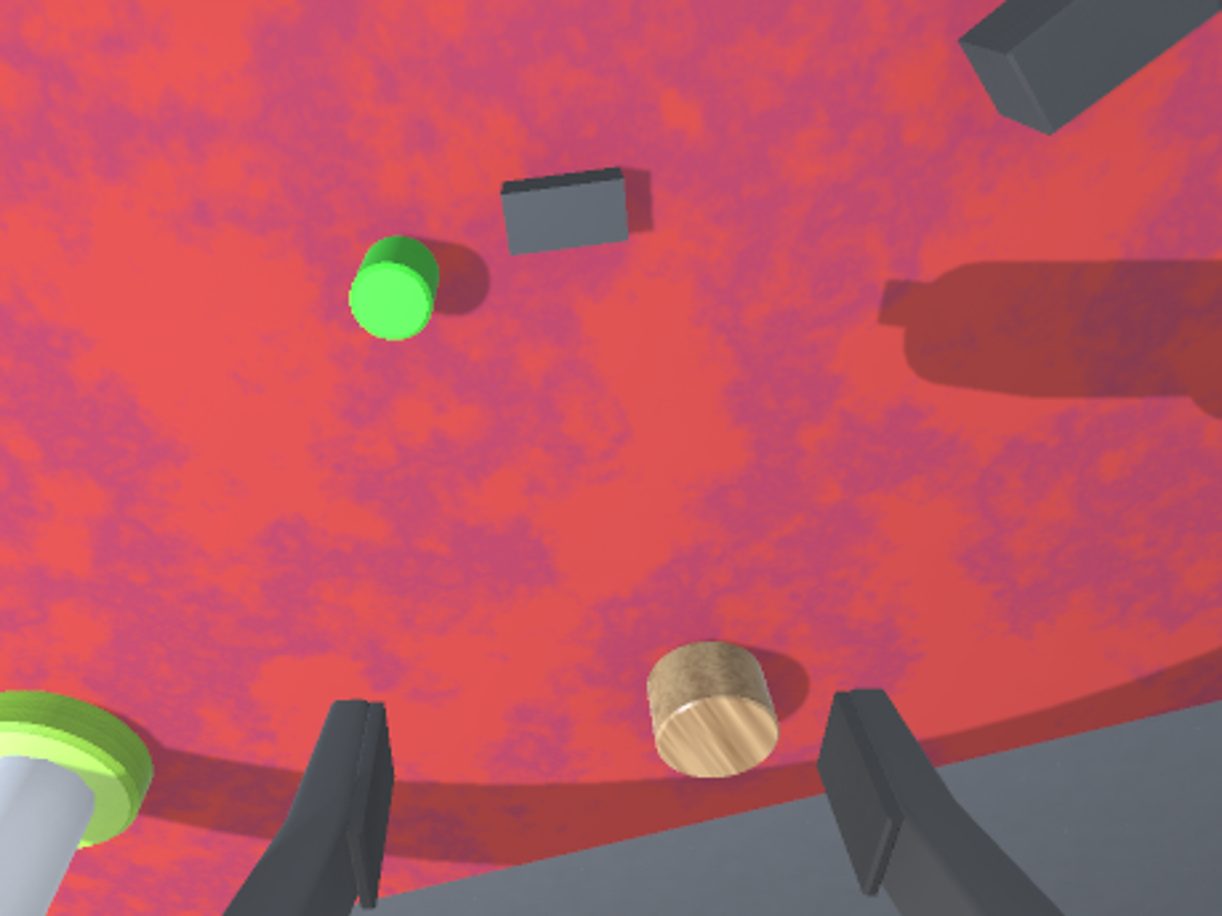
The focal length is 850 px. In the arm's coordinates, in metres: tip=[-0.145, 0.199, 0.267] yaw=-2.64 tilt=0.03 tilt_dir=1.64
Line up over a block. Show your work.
Block: pixel (565, 211)
Spot straight below the gripper: (558, 246)
Gap right in the picture: about 0.002 m
Gap up in the picture: about 0.010 m
Picture right, in the arm's axes = (cos(yaw), sin(yaw)) = (cos(-2.64), sin(-2.64)) = (-0.877, -0.481)
Picture up, in the arm's axes = (-sin(yaw), cos(yaw)) = (0.481, -0.877)
Move = gap right * picture right + gap up * picture up = 0.002 * (-0.877, -0.481) + 0.010 * (0.481, -0.877) = (0.003, -0.010) m
Goal = tip + move = (-0.145, 0.199) + (0.003, -0.010) = (-0.142, 0.189) m
Length of the move = sqrt(0.003^2 + (-0.010)^2) = 0.010 m
Lined up already (within 0.02 m)? 0.010 < 0.02, so yes
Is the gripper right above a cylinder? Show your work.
Cylinder: pixel (395, 288)
Spot straight below the gripper: (558, 246)
Gap right in the picture: about -0.048 m
Gap up in the picture: about -0.008 m
Picture right, in the arm's axes = (cos(yaw), sin(yaw)) = (cos(-2.64), sin(-2.64)) = (-0.877, -0.481)
Picture up, in the arm's axes = (-sin(yaw), cos(yaw)) = (0.481, -0.877)
Move = gap right * picture right + gap up * picture up = -0.048 * (-0.877, -0.481) + (-0.008) * (0.481, -0.877) = (0.038, 0.030) m
Goal = tip + move = (-0.145, 0.199) + (0.038, 0.030) = (-0.107, 0.229) m
Length of the move = sqrt(0.038^2 + 0.030^2) = 0.048 m
Lined up (within 0.02 m)? 0.048 >= 0.02, so no
